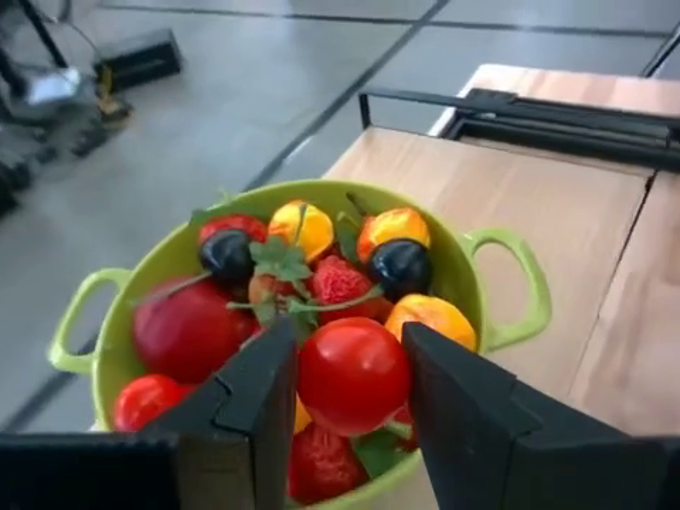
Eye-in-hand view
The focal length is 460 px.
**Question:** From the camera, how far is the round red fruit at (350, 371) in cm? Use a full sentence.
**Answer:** Seen from the camera, the round red fruit at (350, 371) lies at a depth of 9 cm.

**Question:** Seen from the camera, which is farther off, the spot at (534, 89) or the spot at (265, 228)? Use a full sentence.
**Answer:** Between the spot at (534, 89) and the spot at (265, 228), the greater distance from the camera belongs to the spot at (534, 89).

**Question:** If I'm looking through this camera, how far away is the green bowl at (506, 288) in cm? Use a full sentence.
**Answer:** The green bowl at (506, 288) is at a depth of 25 cm.

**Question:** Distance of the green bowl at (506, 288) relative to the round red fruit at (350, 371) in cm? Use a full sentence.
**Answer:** The straight-line distance between the round red fruit at (350, 371) and the green bowl at (506, 288) is 18 cm.

